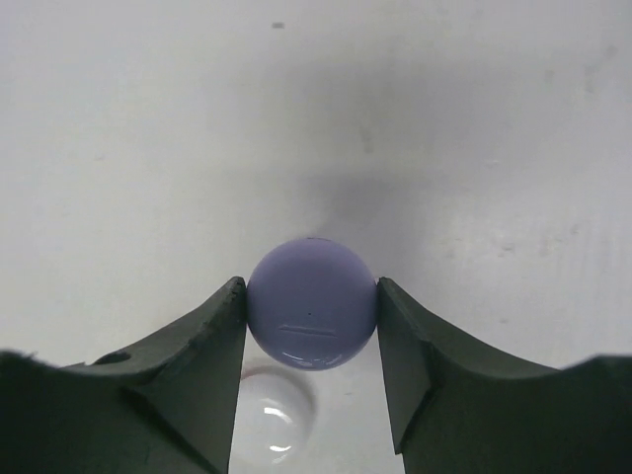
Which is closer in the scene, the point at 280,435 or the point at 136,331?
the point at 280,435

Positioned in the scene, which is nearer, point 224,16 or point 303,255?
point 303,255

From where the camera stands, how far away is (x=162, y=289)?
0.220 meters

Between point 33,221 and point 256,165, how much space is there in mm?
147

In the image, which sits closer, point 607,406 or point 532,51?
point 607,406

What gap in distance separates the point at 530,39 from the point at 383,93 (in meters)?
0.068

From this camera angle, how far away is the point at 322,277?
131 mm

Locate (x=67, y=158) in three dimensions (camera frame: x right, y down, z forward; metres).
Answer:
(-0.145, -0.047, 0.221)

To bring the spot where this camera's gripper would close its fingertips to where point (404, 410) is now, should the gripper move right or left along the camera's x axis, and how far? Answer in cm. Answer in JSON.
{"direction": "right", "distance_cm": 2.4}

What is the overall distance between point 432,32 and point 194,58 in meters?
0.120

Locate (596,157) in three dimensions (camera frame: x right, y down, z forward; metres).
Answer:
(0.126, -0.037, 0.171)

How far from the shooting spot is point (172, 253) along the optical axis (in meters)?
0.216

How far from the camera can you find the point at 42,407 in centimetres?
3.9

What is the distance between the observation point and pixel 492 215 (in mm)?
182

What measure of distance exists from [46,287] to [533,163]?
0.922 feet

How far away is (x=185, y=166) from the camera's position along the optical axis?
20.8 centimetres

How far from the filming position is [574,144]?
0.172 metres

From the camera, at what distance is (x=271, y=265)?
13.3 cm

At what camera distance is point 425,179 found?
18.6 cm

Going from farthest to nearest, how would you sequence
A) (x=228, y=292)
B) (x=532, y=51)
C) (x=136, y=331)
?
1. (x=136, y=331)
2. (x=532, y=51)
3. (x=228, y=292)

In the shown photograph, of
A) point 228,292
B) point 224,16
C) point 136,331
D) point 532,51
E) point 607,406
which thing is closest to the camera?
point 607,406

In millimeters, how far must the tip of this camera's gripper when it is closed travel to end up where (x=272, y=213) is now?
65

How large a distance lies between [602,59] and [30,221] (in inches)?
12.34

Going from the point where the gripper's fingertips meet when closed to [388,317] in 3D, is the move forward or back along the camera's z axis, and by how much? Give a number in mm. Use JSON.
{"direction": "back", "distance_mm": 31}

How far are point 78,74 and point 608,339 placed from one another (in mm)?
307

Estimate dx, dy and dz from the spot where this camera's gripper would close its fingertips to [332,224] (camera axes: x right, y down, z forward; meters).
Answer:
(0.009, -0.025, 0.048)

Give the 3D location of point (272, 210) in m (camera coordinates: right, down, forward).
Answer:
(-0.024, -0.015, 0.202)
